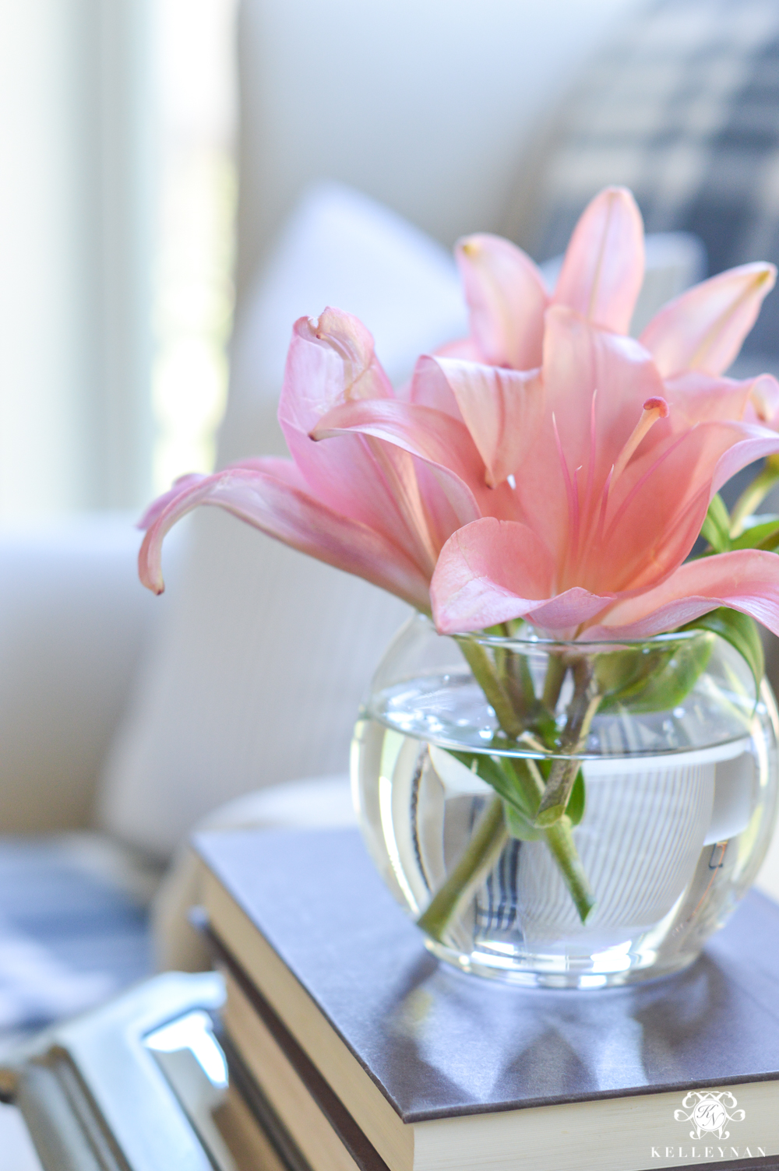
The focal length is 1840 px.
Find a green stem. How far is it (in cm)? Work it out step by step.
Pixel: (495, 817)
Endpoints: (443, 940), (483, 648)
Span in pixels = √((483 - 443)² + (940 - 648)²) = 295 px
Actual span ≈ 10.1 cm
Depth = focal length · actual span / span in pixels = 1840 · 10.1 / 295 = 63.0 cm
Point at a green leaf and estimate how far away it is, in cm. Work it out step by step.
Pixel: (521, 789)
Endpoints: (449, 748), (578, 822)
Span in pixels = √((578 - 449)² + (822 - 748)²) = 149 px
Actual span ≈ 5.0 cm
Depth = focal length · actual span / span in pixels = 1840 · 5.0 / 149 = 61.7 cm
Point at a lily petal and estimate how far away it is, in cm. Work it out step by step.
Pixel: (288, 527)
Endpoints: (169, 501), (424, 574)
Span in pixels = √((424 - 169)² + (574 - 501)²) = 265 px
Actual span ≈ 9.0 cm
Depth = focal length · actual span / span in pixels = 1840 · 9.0 / 265 = 62.5 cm
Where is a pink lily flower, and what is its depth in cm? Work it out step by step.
Pixel: (349, 474)
Endpoints: (149, 509), (507, 485)
Span in pixels = √((507 - 149)² + (509 - 485)²) = 359 px
Actual span ≈ 12.0 cm
Depth = focal length · actual span / span in pixels = 1840 · 12.0 / 359 = 61.5 cm
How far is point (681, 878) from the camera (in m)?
0.62
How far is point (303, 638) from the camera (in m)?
1.16
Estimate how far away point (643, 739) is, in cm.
62.6
